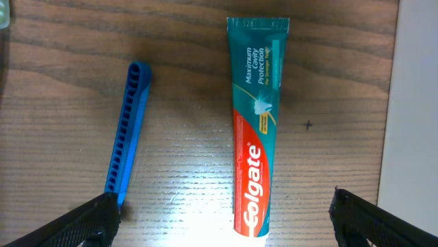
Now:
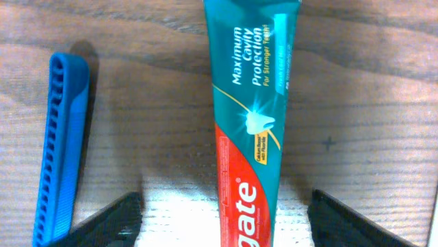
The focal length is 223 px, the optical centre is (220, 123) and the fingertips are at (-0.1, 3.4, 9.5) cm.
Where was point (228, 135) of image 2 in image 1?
[243, 115]
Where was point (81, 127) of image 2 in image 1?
[143, 111]
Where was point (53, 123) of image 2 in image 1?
[127, 108]
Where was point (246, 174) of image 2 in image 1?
[254, 140]
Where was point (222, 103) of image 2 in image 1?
[239, 94]
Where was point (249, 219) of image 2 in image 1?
[255, 170]
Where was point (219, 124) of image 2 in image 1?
[236, 108]
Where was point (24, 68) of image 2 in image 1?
[105, 71]
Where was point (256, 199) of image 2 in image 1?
[260, 156]
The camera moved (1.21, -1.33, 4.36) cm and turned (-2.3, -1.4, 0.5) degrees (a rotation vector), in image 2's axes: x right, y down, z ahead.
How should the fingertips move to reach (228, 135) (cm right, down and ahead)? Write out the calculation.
In image 1: (243, 115)
Lens distortion: small
With the camera's turn undone = (243, 115) rotated by (2.3, 1.4, -0.5) degrees = (248, 106)
Shift in y = 106 - 135 = -29 px
Pixels from centre = 106 - 123 = -17 px
Depth = (focal length · move down - pixels from centre · move ahead) / shift = (223 · (-1.33) - (-17) · 4.36) / (-29) = (-296.59 - (-74.12)) / (-29) = -222.47 / (-29) = 7.7 cm
Right of the camera = (x - centre x) · depth / focal length = (228 - 220) · 7.7 / 223 = 0.3 cm
Down from the camera = (y - centre y) · depth / focal length = (135 - 123) · 7.7 / 223 = 0.4 cm
Offset = (right, down, depth) - fingertips = (0.3, 0.4, 7.7) - (-0.1, 3.4, 9.5) = (0.4, -3.0, -1.8) cm
If I closed now, would that point be between the fingertips? no
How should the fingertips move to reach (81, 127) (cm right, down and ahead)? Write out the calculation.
In image 1: (143, 111)
Lens distortion: small
With the camera's turn undone = (143, 111) rotated by (2.3, 1.4, -0.5) degrees = (149, 103)
Shift in x = 149 - 81 = 68 px
Pixels from centre = 149 - 220 = -71 px
Depth = (focal length · move right - pixels from centre · move ahead) / shift = (223 · 1.21 - (-71) · 4.36) / 68 = (269.83 - (-309.56)) / 68 = 579.39 / 68 = 8.5 cm
Right of the camera = (x - centre x) · depth / focal length = (81 - 220) · 8.5 / 223 = -5.3 cm
Down from the camera = (y - centre y) · depth / focal length = (127 - 123) · 8.5 / 223 = 0.2 cm
Offset = (right, down, depth) - fingertips = (-5.3, 0.2, 8.5) - (-0.1, 3.4, 9.5) = (-5.2, -3.2, -1.0) cm
If I closed now, would that point be between the fingertips? no
